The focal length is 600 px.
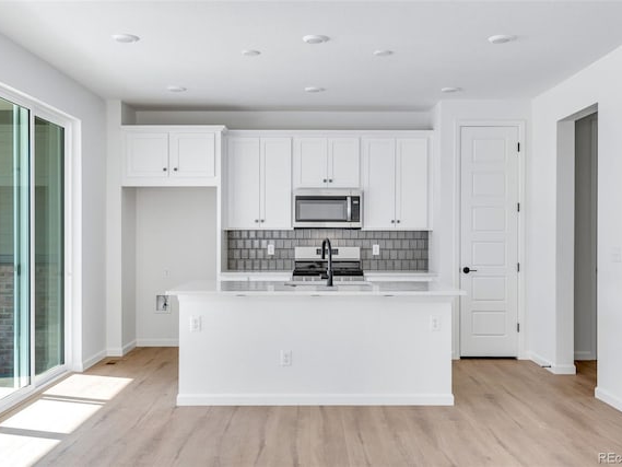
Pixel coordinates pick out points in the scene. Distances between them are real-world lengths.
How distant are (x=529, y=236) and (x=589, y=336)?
3.90 feet

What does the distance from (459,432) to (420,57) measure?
9.08 feet

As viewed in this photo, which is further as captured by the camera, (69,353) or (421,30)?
(69,353)

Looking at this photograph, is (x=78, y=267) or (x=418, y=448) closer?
(x=418, y=448)

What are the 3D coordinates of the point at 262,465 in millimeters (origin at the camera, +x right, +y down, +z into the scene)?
(-265, 1279, 3297)

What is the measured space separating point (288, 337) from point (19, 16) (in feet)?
9.20

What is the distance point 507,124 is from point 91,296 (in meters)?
4.56

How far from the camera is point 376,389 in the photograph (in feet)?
14.6

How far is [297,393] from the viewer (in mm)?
4478

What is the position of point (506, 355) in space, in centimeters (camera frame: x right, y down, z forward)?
(203, 127, 616)

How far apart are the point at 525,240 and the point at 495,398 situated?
6.81 feet

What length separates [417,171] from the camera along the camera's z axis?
6430 mm

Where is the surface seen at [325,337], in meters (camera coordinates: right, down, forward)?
(0.11, 0.78, 4.48)

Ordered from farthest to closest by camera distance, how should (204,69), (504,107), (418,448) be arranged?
(504,107), (204,69), (418,448)

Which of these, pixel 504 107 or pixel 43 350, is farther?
pixel 504 107

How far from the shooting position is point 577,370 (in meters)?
5.66

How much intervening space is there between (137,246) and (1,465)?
144 inches

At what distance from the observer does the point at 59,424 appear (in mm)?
4028

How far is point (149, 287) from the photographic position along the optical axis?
6.82 meters

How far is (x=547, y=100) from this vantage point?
577 cm

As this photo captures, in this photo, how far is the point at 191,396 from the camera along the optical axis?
4.46m

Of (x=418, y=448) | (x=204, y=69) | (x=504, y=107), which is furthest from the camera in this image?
(x=504, y=107)

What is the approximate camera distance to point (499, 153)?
6.18m
